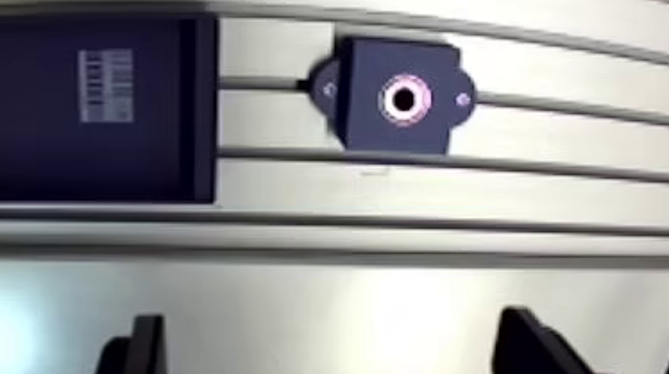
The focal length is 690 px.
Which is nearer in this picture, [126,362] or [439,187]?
[126,362]

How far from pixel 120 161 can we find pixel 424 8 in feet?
0.773

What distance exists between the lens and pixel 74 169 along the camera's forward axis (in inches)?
17.79

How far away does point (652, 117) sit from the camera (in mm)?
531

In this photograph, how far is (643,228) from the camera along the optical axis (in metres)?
0.567

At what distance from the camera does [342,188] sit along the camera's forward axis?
0.501 metres

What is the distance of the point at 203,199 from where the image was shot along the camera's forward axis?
454 mm

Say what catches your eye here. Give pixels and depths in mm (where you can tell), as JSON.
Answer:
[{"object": "counter", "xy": [262, 187], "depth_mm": 490}, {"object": "housing", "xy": [365, 113], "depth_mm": 458}, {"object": "pale ring", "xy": [410, 95]}]

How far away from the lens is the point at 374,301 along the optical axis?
1.738 ft

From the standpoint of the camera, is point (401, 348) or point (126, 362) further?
point (401, 348)

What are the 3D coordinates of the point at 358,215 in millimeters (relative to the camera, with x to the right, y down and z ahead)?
(18, 21, 511)

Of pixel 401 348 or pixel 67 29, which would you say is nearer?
pixel 67 29

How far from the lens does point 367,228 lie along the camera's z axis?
0.519 metres

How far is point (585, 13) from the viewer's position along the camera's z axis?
484mm

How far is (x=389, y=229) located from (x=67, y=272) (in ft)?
0.797

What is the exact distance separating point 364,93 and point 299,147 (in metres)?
0.067

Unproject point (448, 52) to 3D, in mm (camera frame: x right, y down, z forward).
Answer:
(78, -90, 453)

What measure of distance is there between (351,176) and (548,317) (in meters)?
0.220
